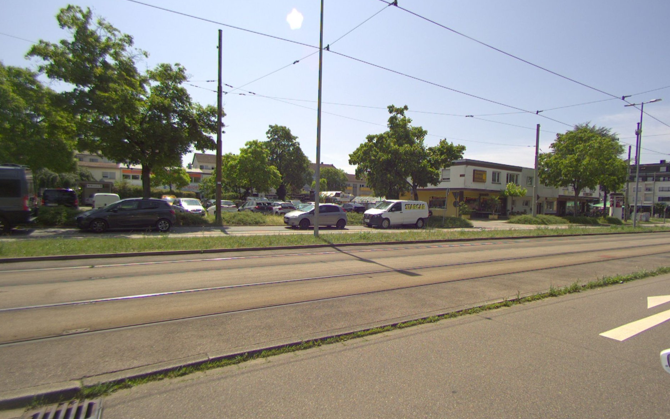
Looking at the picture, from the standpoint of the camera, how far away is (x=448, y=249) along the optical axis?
11.6 meters

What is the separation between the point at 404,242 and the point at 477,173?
34312 millimetres

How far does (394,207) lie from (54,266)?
19515 mm

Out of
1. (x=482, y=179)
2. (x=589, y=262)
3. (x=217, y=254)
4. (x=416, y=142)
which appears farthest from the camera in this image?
(x=482, y=179)

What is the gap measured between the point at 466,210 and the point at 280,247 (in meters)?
35.8

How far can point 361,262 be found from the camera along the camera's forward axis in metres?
8.73

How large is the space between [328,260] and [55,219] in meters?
14.8

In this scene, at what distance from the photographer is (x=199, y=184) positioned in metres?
71.1

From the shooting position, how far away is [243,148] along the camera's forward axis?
46678 mm

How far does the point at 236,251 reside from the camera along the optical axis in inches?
382

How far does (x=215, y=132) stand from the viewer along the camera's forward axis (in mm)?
20666

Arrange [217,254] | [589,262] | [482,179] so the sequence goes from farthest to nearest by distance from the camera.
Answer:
[482,179] > [589,262] > [217,254]

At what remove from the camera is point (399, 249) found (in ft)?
37.0

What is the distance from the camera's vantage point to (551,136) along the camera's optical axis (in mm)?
45686

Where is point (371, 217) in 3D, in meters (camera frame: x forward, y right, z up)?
(23.51, 2.45, -0.49)

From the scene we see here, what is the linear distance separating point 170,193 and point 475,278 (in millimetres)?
38189

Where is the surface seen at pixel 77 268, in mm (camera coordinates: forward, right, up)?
(7039, -5146, -1133)

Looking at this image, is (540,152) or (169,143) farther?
(540,152)

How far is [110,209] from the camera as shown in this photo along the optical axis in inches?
610

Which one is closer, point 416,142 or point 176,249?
point 176,249

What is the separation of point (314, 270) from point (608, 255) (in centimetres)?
1010

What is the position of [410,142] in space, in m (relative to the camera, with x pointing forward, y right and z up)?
(29.99, 6.39, 5.47)

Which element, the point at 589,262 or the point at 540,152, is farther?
the point at 540,152
